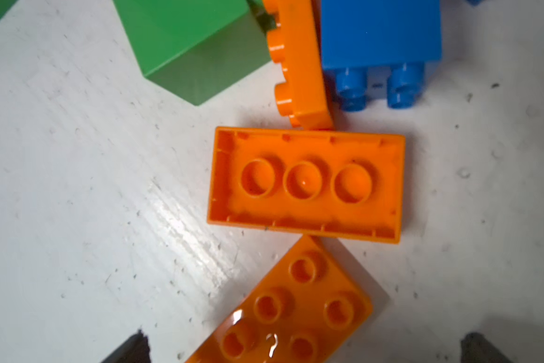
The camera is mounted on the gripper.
Does the distance between the upside-down orange lego @ <306, 185> and the gripper's forward line stay within 2 cm? Write 1 for yes and 0 for no.
=> 0
Looking from the upside-down orange lego @ <306, 185> in the image, is the studs-up orange lego @ <275, 345> up or down?
=> down
Is 1.3 cm forward too short, in the sense that the gripper's fingertips would stop short of the upside-down orange lego @ <306, 185>? Write 1 for yes and 0 for no.
=> 1
